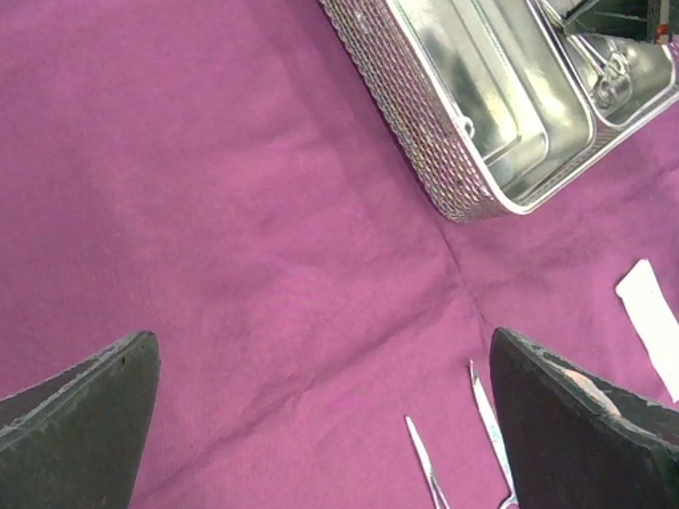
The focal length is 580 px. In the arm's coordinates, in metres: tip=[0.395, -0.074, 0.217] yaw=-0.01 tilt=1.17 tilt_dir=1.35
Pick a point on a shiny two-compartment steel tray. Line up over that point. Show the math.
Shiny two-compartment steel tray: pixel (509, 97)
Where the gripper would land: (166, 380)
Gap right in the image ≈ 0.278 m
Gap up in the image ≈ 0.248 m
Image right, in the arm's axes = (cos(yaw), sin(yaw)) = (cos(-0.01), sin(-0.01)) = (1.000, -0.010)
Image up, in the arm's axes = (-sin(yaw), cos(yaw)) = (0.010, 1.000)
Move = gap right × image right + gap up × image up = 0.278 × (1.000, -0.010) + 0.248 × (0.010, 1.000) = (0.280, 0.245) m
Goal = tip + move = (0.395, -0.074) + (0.280, 0.245) = (0.675, 0.171) m
Distance to move = √(0.280² + 0.245²) = 0.372 m
Lined up before moving (within 0.02 m)? 0.372 ≥ 0.02, so no
